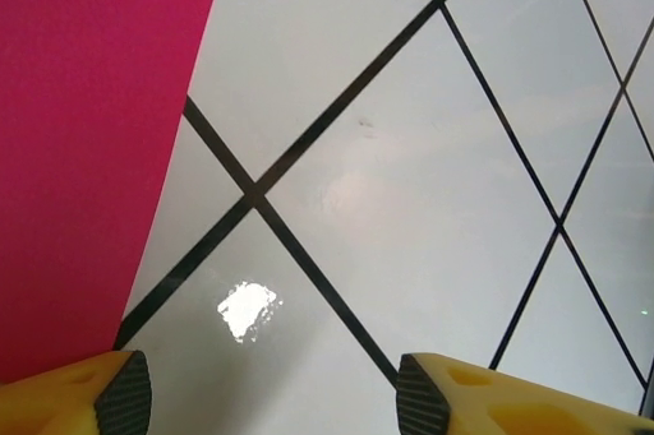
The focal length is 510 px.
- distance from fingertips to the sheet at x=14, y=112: 2.6 inches.
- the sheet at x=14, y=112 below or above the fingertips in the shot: Above.
